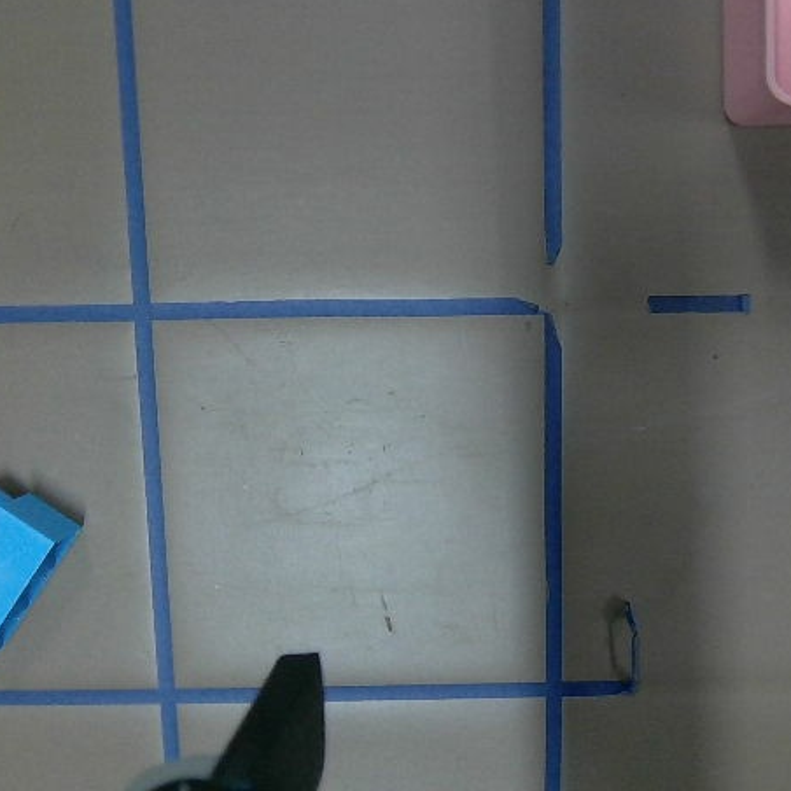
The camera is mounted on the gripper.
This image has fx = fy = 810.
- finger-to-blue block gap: 0.421 metres.
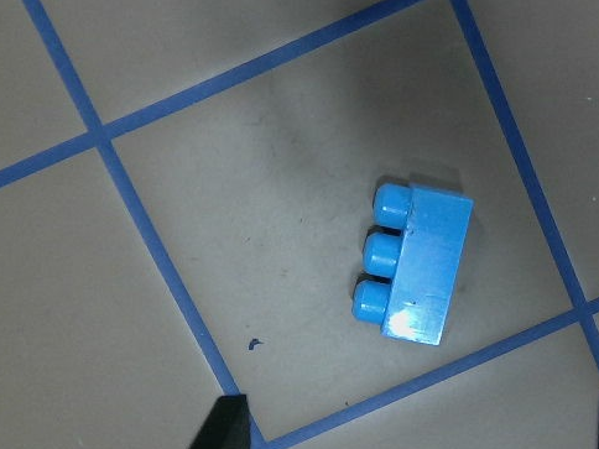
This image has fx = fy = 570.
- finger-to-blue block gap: 0.190 metres.
